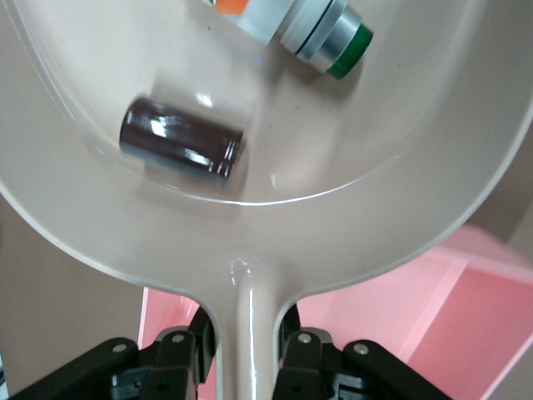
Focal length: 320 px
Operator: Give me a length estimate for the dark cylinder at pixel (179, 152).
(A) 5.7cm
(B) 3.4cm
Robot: A
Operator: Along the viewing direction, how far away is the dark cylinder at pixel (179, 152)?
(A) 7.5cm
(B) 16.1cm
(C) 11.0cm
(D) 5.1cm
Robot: B
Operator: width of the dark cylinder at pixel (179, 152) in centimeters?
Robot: 2.8cm
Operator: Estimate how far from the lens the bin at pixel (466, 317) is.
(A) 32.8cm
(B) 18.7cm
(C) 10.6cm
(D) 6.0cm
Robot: A
